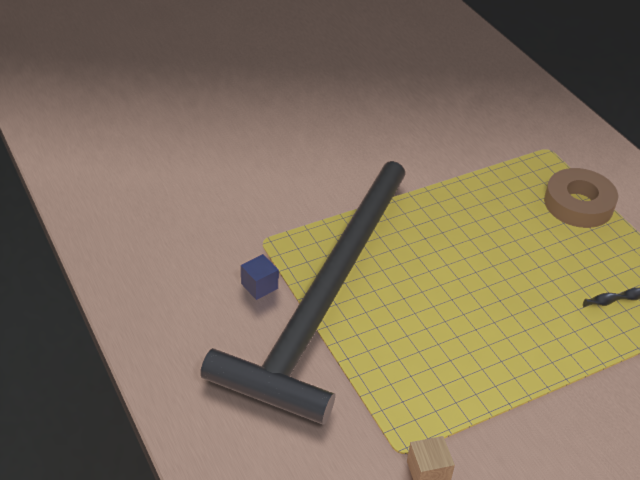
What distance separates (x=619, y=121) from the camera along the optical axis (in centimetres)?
231.3

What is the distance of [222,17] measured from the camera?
1.198 metres

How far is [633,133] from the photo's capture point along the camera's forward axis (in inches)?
89.75

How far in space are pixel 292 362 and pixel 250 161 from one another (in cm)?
28.9

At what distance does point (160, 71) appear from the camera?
1.107 m

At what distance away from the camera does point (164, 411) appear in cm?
76.2

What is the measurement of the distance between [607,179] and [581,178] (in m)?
0.027

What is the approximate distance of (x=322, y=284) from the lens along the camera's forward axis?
0.835 metres

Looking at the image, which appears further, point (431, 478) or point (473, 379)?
point (473, 379)

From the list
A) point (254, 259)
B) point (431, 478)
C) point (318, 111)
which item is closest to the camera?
point (431, 478)

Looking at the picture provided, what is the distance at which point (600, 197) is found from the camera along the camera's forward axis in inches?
37.01

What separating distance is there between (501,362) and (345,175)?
0.914 ft

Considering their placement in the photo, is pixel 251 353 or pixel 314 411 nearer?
pixel 314 411

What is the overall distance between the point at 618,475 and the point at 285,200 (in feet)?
1.354

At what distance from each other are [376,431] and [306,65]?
0.524m

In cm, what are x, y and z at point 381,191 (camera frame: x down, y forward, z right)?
(-4.8, 92.9, 6.1)

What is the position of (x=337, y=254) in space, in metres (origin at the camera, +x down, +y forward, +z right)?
(0.013, 0.863, 0.016)

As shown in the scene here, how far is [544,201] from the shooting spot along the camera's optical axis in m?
0.960

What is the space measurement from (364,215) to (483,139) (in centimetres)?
21.1

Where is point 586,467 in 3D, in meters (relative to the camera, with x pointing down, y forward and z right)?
(0.180, 0.739, 0.210)

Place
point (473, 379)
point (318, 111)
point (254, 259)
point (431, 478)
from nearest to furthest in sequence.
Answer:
1. point (431, 478)
2. point (473, 379)
3. point (254, 259)
4. point (318, 111)

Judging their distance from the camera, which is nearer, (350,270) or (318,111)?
(350,270)

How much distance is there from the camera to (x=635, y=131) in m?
2.286
